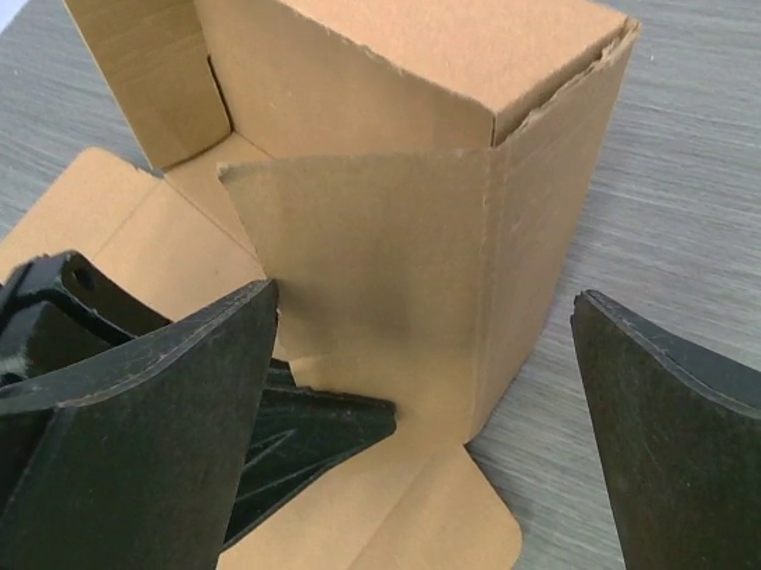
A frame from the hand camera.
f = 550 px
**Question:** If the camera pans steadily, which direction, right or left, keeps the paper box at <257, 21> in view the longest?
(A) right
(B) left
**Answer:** B

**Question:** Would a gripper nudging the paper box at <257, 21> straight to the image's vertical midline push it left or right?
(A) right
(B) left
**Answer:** A

